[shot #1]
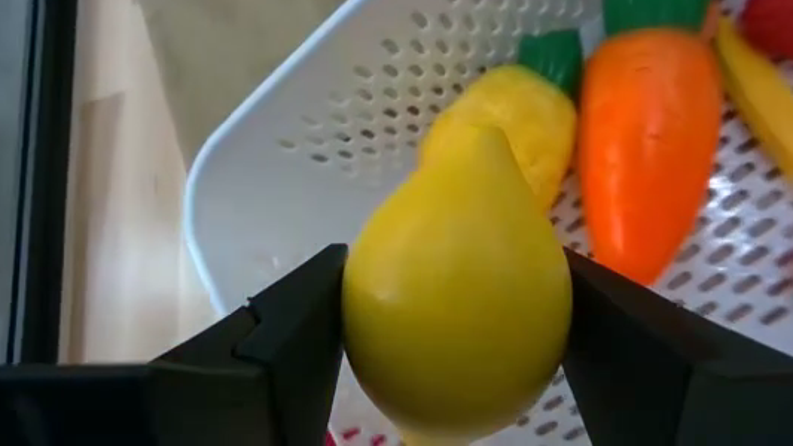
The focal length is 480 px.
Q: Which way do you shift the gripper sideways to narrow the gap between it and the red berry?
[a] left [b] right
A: b
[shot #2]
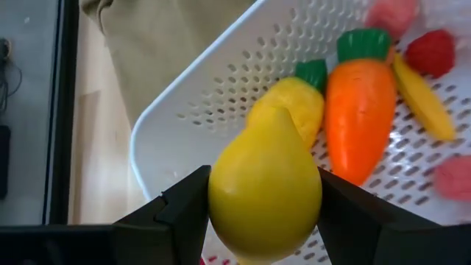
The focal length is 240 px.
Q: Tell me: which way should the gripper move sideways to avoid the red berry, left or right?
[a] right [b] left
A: b
